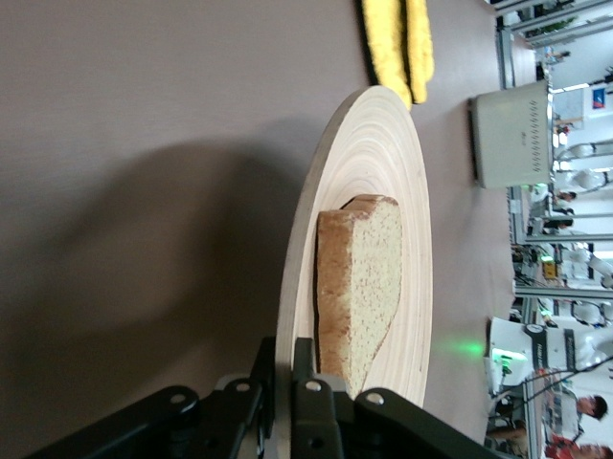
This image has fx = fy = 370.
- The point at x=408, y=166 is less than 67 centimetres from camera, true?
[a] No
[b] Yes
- b
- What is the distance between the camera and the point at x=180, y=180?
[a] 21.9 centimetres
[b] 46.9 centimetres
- a
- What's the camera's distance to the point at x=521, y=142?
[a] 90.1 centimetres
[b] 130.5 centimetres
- a
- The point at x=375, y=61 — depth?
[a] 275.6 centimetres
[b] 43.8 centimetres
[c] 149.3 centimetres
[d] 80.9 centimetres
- b
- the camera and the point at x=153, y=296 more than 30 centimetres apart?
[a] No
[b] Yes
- a
